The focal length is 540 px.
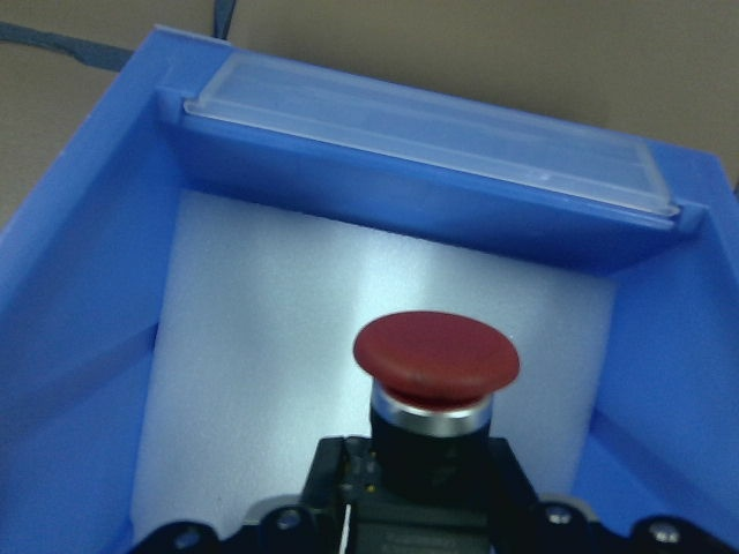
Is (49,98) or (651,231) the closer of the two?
(651,231)

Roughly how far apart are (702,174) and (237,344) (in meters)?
0.177

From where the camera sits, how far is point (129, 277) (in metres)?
0.170

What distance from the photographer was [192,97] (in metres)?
0.161

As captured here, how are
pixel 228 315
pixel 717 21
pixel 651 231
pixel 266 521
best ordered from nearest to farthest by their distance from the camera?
pixel 266 521 → pixel 651 231 → pixel 228 315 → pixel 717 21

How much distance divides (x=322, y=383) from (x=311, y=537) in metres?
0.108

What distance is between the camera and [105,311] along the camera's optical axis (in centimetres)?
15.8

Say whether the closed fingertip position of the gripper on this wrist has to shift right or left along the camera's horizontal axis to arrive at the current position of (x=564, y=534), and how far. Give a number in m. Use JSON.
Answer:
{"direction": "right", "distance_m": 0.025}

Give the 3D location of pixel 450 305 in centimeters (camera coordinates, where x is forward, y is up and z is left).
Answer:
(21.1, -1.1, -3.1)

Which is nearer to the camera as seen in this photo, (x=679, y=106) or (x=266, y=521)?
(x=266, y=521)

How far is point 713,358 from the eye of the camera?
0.512 feet

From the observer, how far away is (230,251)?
0.205 meters

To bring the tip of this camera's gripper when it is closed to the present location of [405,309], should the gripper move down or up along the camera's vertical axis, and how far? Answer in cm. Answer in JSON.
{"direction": "up", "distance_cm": 4.5}

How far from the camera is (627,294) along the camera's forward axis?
203 millimetres

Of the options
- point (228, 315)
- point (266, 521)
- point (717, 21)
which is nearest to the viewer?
point (266, 521)

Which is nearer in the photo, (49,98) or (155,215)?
(155,215)

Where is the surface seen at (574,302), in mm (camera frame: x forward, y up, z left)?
(211, -10, -80)

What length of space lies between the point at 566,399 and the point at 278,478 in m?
0.119

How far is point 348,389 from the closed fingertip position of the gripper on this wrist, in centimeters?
5.8

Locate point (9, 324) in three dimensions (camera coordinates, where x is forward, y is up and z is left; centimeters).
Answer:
(11.2, -1.0, 7.6)

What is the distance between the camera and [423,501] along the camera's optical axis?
0.124 metres

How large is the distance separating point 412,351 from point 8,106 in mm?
209

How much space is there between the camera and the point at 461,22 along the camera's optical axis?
8.87 inches

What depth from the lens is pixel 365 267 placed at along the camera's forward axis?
0.208 metres

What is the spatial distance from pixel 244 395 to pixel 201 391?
0.017m

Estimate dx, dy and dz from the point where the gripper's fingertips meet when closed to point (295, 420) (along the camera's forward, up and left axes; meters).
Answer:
(0.053, 0.001, 0.042)

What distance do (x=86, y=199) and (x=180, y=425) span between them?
4.34 inches
